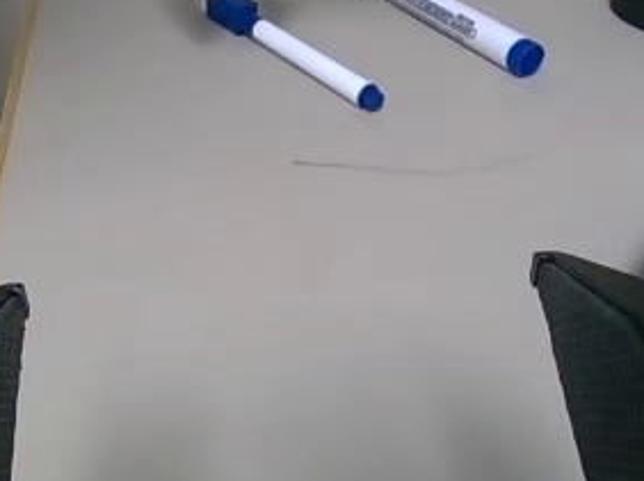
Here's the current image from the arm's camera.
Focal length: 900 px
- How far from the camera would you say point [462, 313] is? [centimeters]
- Looks like 25.1 centimeters.
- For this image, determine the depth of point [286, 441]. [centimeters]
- Close to 21.0 centimeters.
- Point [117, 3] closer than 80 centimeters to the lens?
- yes
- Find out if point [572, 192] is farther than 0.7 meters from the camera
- no
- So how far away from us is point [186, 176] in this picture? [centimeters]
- Close to 29.6 centimeters.
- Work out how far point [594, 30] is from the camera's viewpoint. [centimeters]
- Maybe 40.2 centimeters.
